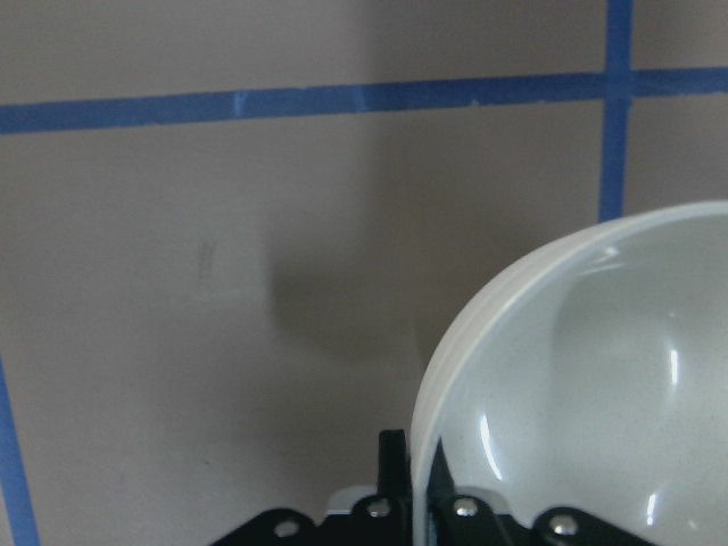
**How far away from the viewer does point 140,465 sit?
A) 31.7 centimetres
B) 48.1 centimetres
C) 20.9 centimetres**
C

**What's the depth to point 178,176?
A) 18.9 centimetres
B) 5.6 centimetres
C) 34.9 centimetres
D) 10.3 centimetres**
A

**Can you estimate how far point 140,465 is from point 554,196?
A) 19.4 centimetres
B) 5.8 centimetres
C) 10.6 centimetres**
A

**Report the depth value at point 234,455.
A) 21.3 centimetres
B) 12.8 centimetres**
A

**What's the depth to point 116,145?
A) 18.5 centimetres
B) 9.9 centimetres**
A

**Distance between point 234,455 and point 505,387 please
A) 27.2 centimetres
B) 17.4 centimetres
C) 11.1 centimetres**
C

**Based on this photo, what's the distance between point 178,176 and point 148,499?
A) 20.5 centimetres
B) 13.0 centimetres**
B

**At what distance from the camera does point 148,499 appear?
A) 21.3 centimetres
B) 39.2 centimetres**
A

